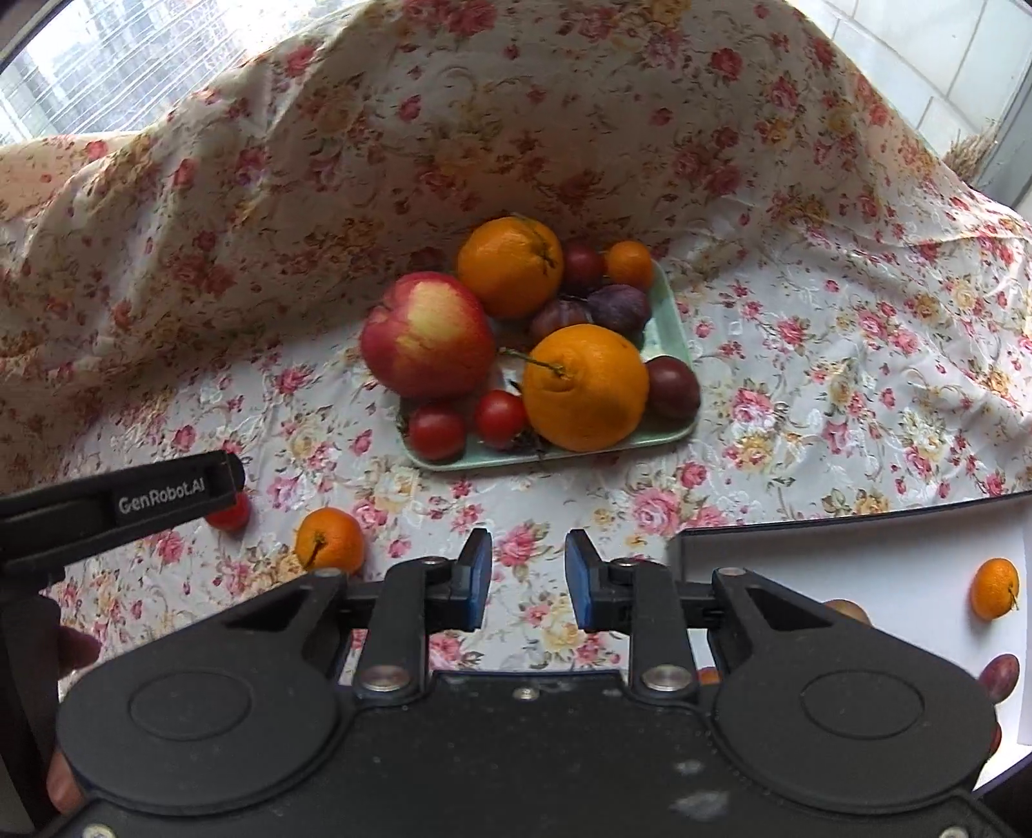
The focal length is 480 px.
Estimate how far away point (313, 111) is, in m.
0.214
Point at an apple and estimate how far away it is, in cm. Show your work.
Pixel: (427, 341)
Opposite edges: (393, 390), (470, 291)
Apparent size = √((470 − 393)² + (390 − 291)²) = 125 px
True size ≈ 6.7 cm
Distance from the camera = focal length × true size ÷ apparent size = 480 × 6.7 ÷ 125 = 25.7 cm
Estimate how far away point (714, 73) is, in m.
0.223
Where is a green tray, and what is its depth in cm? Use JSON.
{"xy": [664, 336], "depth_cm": 29.8}
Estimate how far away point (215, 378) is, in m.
0.321
